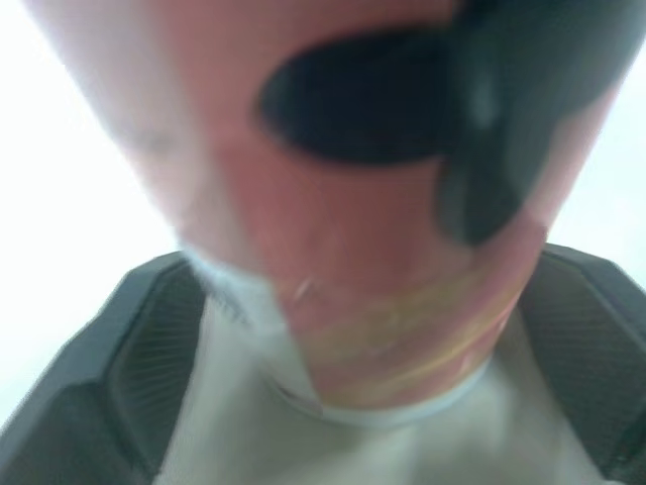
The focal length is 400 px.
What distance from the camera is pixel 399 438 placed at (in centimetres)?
8.0

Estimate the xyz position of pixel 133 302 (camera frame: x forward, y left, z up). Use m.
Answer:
(0.064, 0.031, -0.010)

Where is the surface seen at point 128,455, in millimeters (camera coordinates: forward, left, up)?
(61, 31, -33)

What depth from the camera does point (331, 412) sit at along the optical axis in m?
0.081

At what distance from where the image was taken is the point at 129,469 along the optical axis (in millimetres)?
62

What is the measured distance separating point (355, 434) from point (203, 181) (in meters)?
0.058

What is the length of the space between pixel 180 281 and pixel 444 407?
0.196ft

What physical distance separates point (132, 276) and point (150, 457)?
30mm

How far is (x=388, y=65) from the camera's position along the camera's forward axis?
0.177ft

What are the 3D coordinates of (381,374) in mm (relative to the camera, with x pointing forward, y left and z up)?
(70, -10, -23)

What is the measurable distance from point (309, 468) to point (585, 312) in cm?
5.8

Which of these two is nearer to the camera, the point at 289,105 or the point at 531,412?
the point at 289,105

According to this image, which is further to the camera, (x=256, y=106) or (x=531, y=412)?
(x=531, y=412)

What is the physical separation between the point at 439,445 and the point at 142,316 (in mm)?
61

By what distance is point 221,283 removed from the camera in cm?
6.6

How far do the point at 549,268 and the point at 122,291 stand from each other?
0.077m

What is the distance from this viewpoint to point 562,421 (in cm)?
8.1

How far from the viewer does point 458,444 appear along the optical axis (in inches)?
3.09

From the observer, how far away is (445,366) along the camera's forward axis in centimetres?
7.3

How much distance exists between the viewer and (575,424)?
6.8cm
